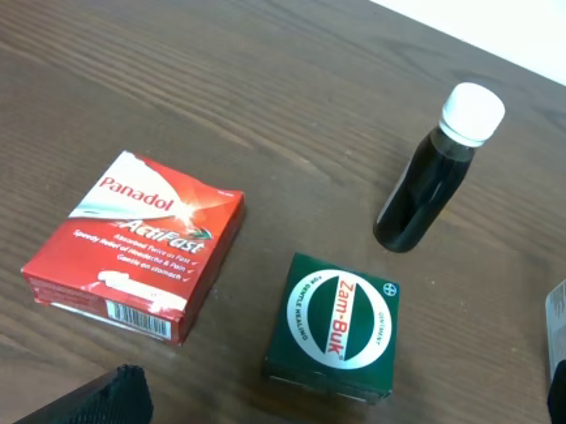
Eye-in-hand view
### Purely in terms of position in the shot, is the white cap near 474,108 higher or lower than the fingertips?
Higher.

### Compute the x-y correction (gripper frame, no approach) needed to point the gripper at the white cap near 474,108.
Right 2.8 inches, up 1.4 inches.

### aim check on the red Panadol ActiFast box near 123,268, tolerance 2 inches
No.

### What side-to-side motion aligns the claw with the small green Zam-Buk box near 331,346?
Left 0.1 inches.

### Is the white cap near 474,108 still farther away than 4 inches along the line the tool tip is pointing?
Yes.

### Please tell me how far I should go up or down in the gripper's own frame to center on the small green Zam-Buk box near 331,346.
Down 2.6 inches.

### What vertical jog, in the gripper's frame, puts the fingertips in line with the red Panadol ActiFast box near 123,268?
Down 1.0 inches.

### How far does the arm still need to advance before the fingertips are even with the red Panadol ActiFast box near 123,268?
Around 3.8 inches.

